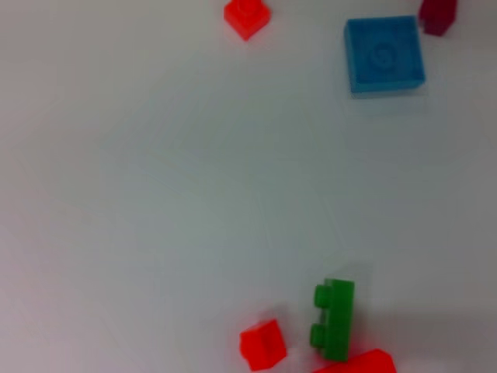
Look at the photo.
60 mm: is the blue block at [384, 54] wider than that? no
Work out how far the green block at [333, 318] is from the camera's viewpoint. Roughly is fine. 189 mm
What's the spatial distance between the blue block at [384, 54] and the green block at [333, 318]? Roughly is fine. 119 mm
